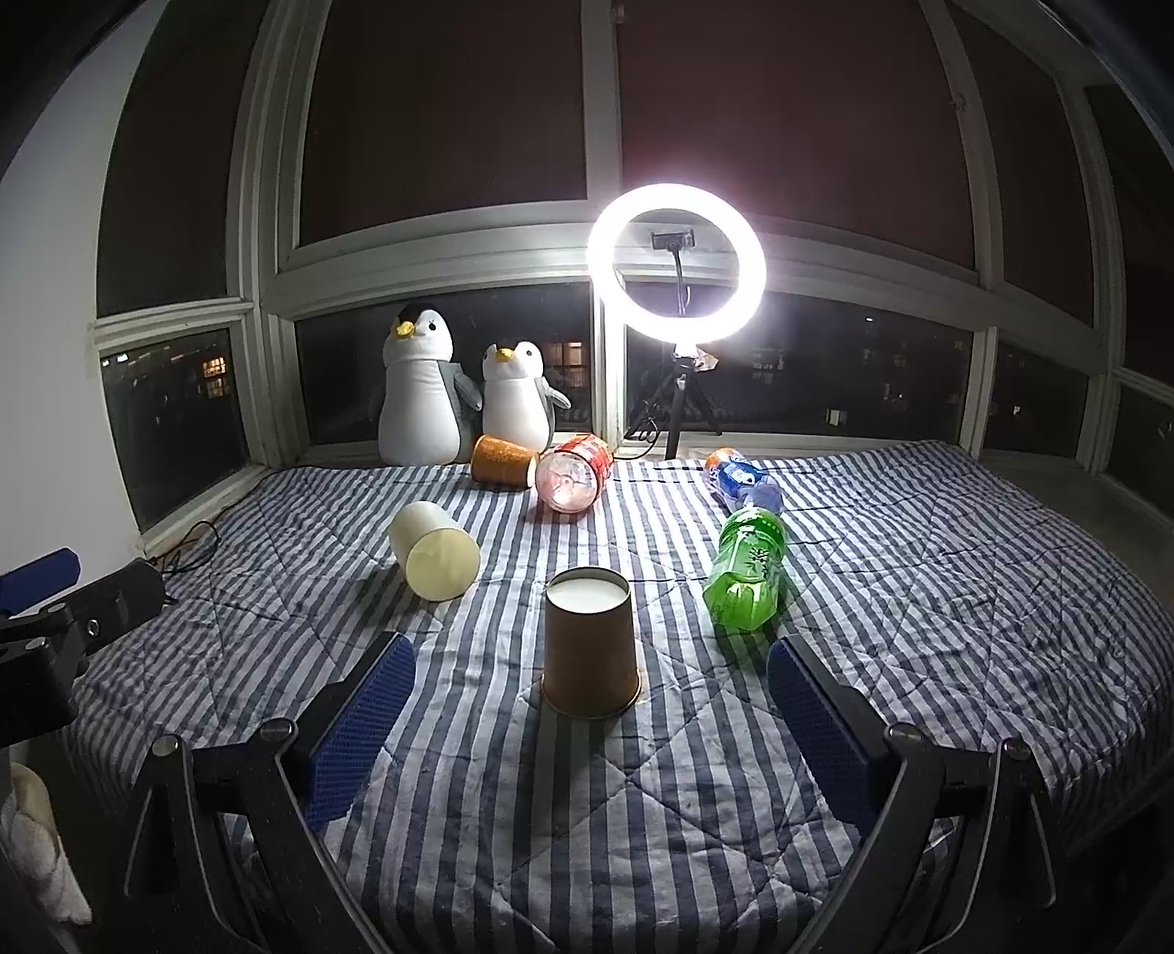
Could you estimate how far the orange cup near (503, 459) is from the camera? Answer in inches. 25.1
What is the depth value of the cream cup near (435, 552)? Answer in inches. 15.5
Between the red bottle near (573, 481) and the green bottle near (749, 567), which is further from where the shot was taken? red bottle
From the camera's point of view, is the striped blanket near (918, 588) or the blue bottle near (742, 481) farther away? blue bottle
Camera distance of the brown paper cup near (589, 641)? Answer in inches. 10.5
